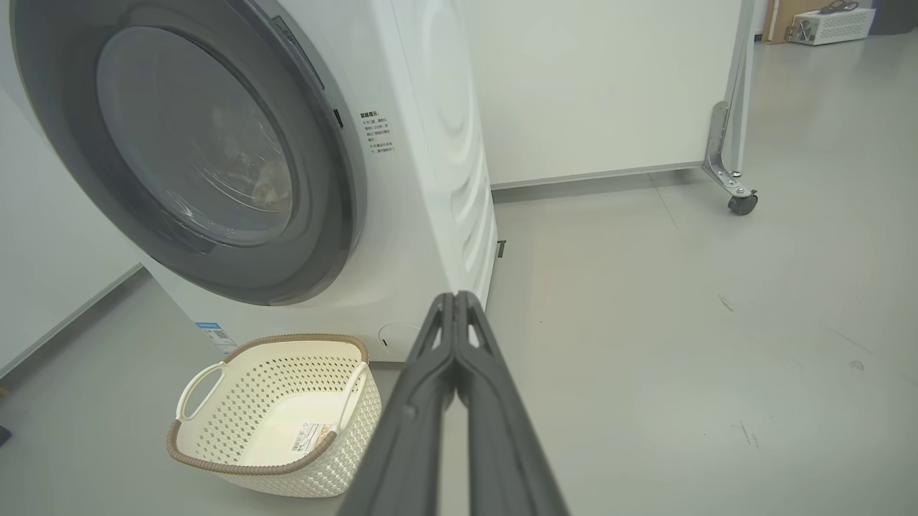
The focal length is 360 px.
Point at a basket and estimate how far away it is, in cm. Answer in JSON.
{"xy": [275, 432], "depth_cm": 63.8}
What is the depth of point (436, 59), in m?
0.487
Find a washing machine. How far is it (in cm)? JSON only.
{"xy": [336, 87], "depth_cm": 38.2}
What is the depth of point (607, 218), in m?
0.990
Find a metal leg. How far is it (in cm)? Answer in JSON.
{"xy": [744, 199], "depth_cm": 85.8}
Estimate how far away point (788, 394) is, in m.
0.505
